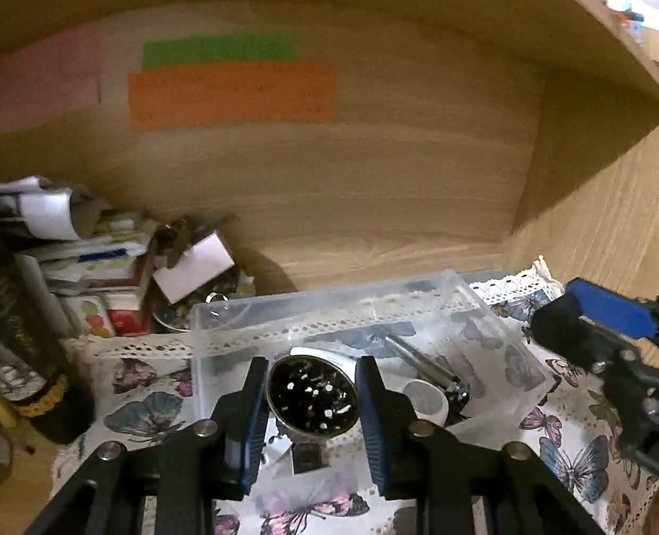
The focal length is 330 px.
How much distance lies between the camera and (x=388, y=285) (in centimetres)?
30.6

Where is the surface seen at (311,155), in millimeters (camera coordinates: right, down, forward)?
(-18, -118, 330)

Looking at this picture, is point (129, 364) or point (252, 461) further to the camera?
point (129, 364)

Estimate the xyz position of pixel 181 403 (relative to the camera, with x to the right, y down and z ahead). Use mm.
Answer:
(-125, 114, 240)

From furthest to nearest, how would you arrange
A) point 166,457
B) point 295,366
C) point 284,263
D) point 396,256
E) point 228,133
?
1. point 396,256
2. point 284,263
3. point 228,133
4. point 295,366
5. point 166,457

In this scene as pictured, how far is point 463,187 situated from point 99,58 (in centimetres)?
45.2

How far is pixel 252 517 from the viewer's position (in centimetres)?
17.2

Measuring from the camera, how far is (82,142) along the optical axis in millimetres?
238

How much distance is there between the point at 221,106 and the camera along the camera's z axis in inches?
10.76

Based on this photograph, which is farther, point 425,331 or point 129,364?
point 425,331

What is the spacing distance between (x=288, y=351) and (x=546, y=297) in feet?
1.221

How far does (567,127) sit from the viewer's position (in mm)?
334

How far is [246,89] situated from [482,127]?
292 millimetres

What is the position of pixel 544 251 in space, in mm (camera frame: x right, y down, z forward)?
(321, -28, 413)

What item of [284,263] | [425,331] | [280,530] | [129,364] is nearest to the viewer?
[280,530]

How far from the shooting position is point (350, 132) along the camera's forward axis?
1.075 ft

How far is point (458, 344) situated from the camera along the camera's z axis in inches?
12.71

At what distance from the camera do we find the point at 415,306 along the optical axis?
37.7 centimetres

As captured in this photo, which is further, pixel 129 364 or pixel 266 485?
pixel 129 364

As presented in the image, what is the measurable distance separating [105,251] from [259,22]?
244 mm

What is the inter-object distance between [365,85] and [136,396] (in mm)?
371

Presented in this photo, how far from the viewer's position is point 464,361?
1.040ft

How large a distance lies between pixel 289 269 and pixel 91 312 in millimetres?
235
